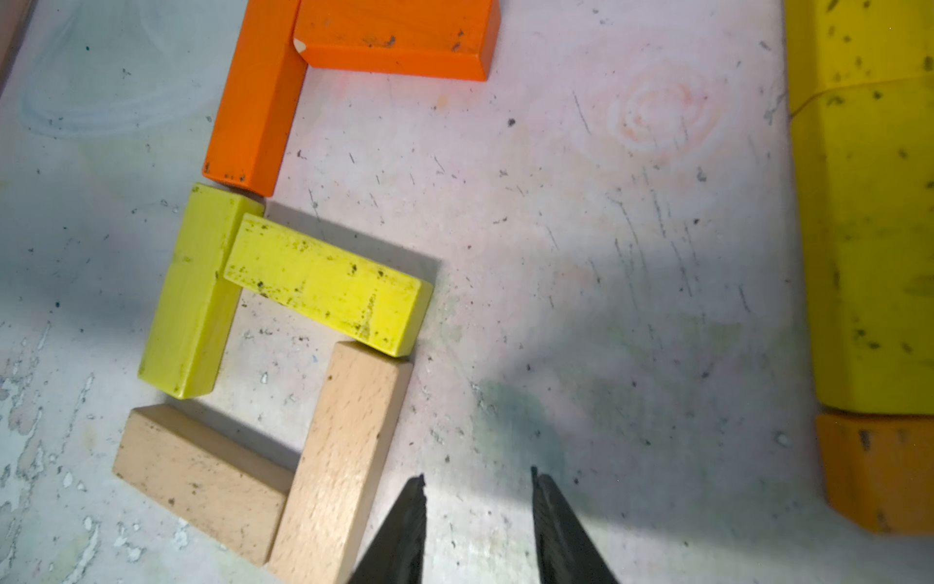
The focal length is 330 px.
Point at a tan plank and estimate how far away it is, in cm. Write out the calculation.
Position in the image: (338, 473)
Edge pixels: (301, 457), (378, 480)
Apparent size = √((378 - 301)² + (480 - 457)²) = 80 px
Actual size ≈ 3.3 cm
Depth = focal length × actual size / apparent size = 330 × 3.3 / 80 = 13.6 cm
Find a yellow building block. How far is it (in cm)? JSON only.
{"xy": [841, 124], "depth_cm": 9.8}
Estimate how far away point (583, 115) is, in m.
0.13
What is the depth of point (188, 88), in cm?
18.5
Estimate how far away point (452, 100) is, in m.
0.14
